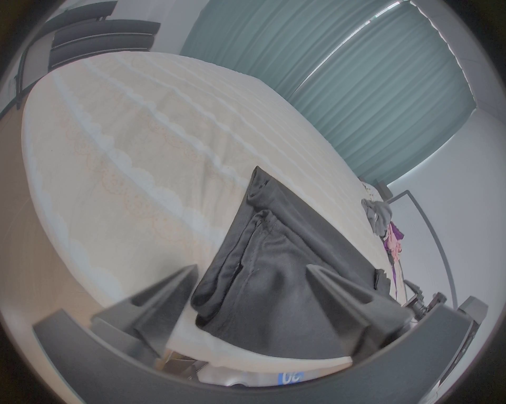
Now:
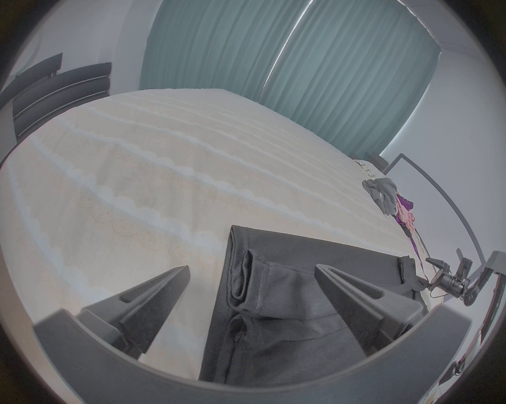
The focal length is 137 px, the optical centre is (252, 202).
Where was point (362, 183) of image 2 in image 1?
[362, 200]
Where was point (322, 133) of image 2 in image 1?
[339, 148]
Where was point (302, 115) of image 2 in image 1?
[326, 125]
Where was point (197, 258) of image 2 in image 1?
[224, 179]
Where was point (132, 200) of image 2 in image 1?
[184, 129]
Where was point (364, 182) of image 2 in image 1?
[363, 200]
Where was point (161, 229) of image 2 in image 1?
[202, 153]
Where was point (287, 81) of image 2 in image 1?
[321, 90]
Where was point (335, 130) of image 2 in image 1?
[352, 148]
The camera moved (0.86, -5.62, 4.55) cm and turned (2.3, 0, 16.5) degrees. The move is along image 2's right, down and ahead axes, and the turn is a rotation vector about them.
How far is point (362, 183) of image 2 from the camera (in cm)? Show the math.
Same point in image 1: (362, 200)
Lens distortion: too large to triangulate
Estimated depth ~ 58.0 cm
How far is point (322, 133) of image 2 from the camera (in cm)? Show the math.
Same point in image 1: (339, 148)
Lens distortion: too large to triangulate
Estimated depth ~ 140.4 cm
